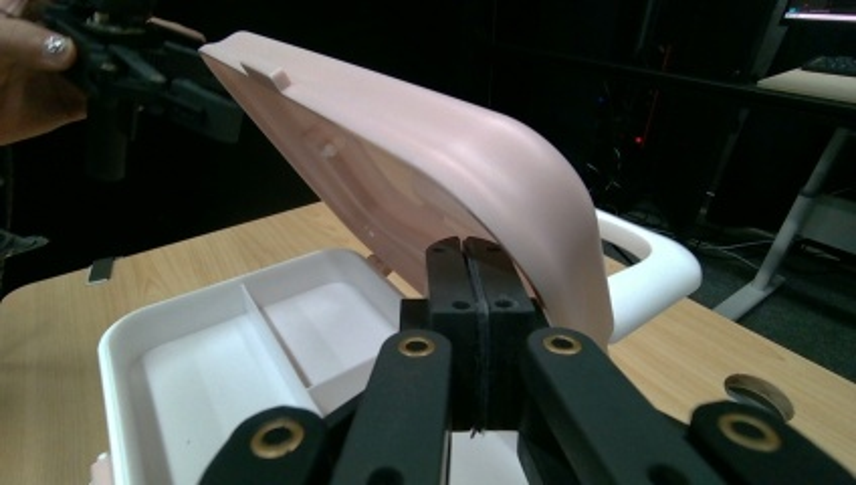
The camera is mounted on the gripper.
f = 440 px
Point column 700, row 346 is 0.0 centimeters above the table.
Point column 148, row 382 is 11.1 centimeters above the table.
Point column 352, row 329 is 11.0 centimeters above the table.
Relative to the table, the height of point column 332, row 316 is 11.0 centimeters.
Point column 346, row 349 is 11.0 centimeters above the table.
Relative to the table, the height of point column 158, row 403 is 11.0 centimeters.
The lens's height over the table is 30.9 centimeters.
